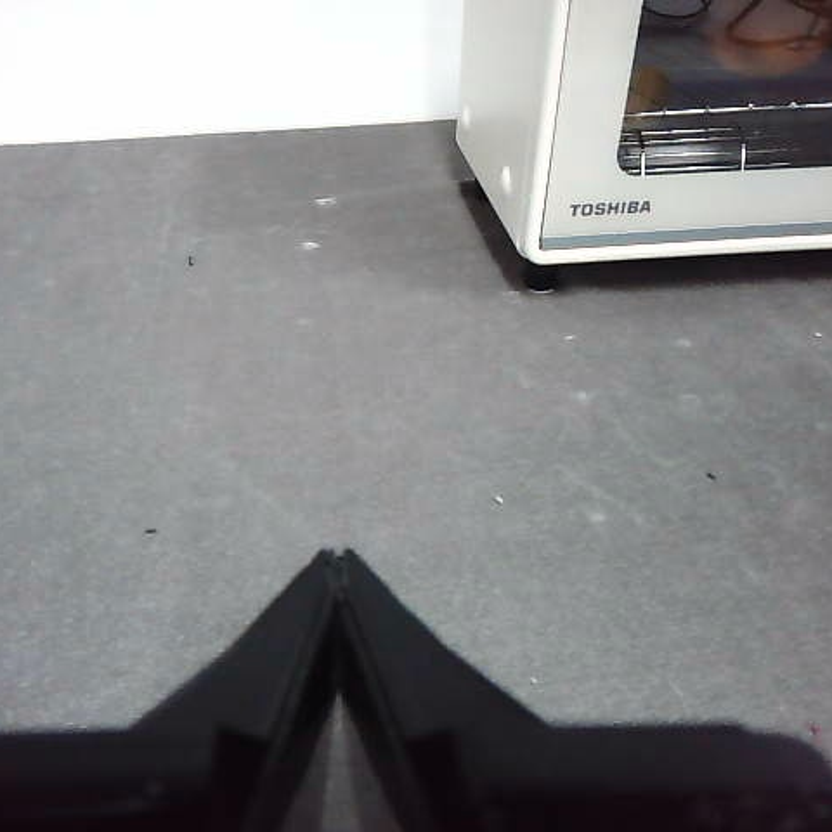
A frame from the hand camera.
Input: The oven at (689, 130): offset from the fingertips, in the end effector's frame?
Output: Right 166 millimetres, up 67 millimetres and forward 294 millimetres.
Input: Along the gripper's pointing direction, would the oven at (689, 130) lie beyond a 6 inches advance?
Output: Yep.
